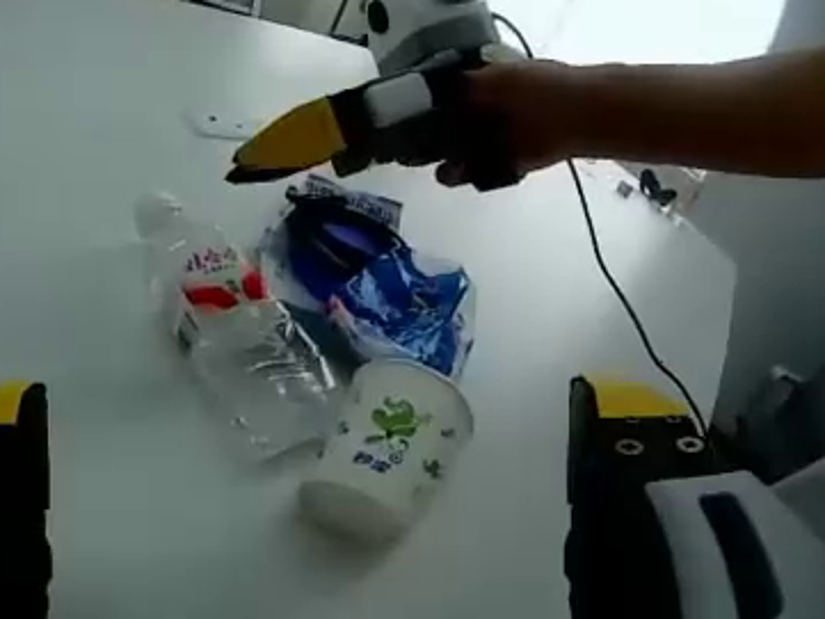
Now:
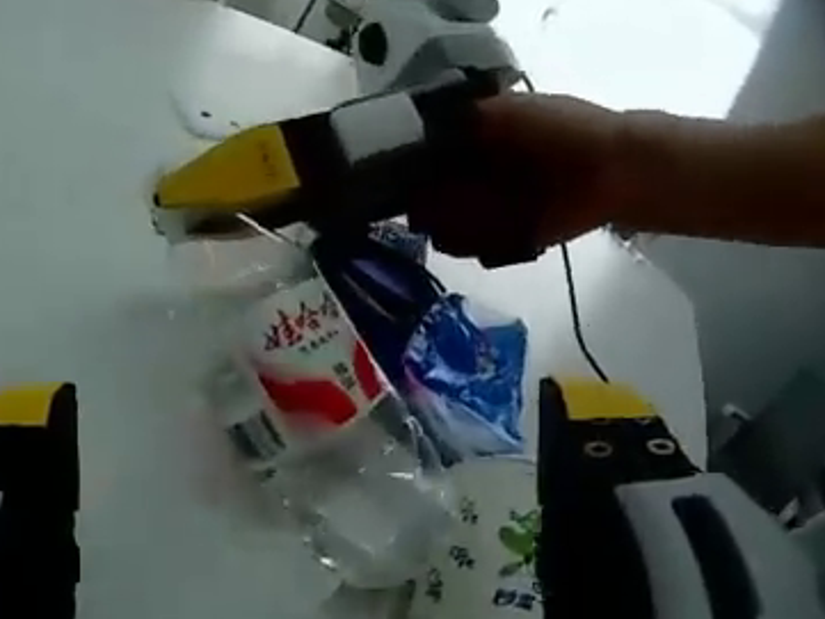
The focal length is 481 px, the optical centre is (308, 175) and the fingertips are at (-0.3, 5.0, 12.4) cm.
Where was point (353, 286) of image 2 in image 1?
[317, 243]
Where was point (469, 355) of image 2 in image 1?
[406, 294]
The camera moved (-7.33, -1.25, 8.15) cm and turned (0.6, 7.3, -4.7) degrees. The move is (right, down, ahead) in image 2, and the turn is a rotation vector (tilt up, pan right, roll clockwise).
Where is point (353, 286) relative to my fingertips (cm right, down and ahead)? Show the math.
Same point in image 1: (317, 243)
Lens distortion: small
With the camera's turn undone = (317, 243) rotated by (-0.6, -7.3, 4.7) degrees = (250, 247)
Parallax in x = 250 - 353 = -103 px
Pixels from centre = 250 - 308 = -58 px
Depth = (focal length × move right - pixels from centre × move ahead) / parallax = (481 × (-7.33) - (-58) × 8.15) / (-103) = (-3525.73 - (-472.7)) / (-103) = -3053.03 / (-103) = 29.6 cm
Right of the camera = (x - centre x) × depth / focal length = (353 - 308) × 29.6 / 481 = 2.8 cm
Down from the camera = (y - centre y) × depth / focal length = (286 - 175) × 29.6 / 481 = 6.8 cm
Offset = (right, down, depth) - fingertips = (2.8, 6.8, 29.6) - (-0.3, 5.0, 12.4) = (3.1, 1.8, 17.2) cm
Between the fingers? no
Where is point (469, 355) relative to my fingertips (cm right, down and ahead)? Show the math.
Same point in image 1: (406, 294)
Lens distortion: too large to triangulate
Depth by eye ≈ 25.4 cm
Right of the camera ≈ 9.4 cm
Down from the camera ≈ 10.4 cm
Offset = (right, down, depth) - fingertips = (9.4, 10.4, 25.4) - (-0.3, 5.0, 12.4) = (9.7, 5.4, 13.0) cm
Between the fingers? no
